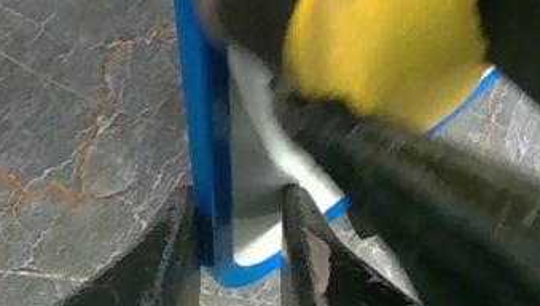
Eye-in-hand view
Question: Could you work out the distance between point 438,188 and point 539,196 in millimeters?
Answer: 12 millimeters

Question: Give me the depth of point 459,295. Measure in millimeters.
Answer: 90 millimeters

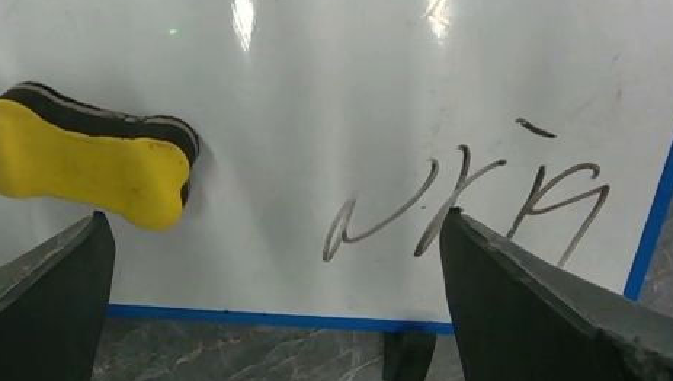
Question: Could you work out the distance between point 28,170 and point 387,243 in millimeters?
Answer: 131 millimeters

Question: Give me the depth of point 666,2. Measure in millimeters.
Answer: 209 millimeters

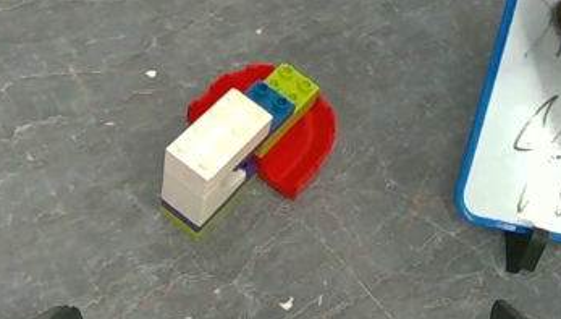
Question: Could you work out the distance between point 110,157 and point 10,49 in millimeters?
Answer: 116 millimeters

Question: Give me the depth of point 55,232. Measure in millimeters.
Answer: 448 millimeters

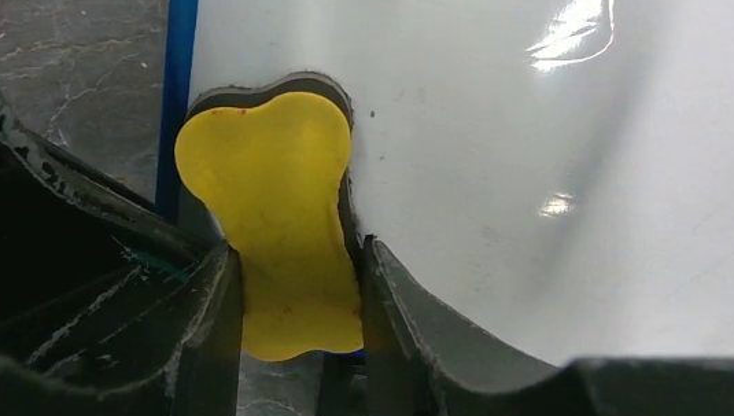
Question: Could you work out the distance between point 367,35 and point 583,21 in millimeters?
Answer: 48 millimeters

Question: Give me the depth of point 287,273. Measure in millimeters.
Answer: 137 millimeters

